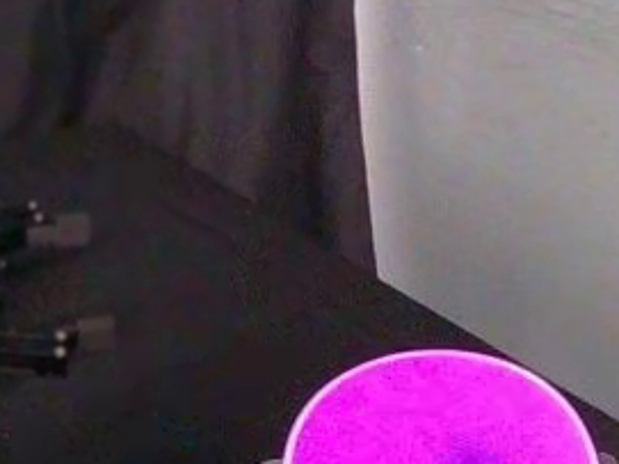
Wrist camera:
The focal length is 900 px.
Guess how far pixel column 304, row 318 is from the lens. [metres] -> 0.649 metres.
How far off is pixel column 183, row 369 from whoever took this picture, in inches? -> 23.9 inches.
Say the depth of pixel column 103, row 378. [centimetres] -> 59.8 centimetres.
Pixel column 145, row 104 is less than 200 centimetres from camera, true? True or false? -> True.
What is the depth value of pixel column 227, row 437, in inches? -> 21.6 inches.
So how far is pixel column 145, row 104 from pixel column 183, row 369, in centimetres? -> 47.8 centimetres.
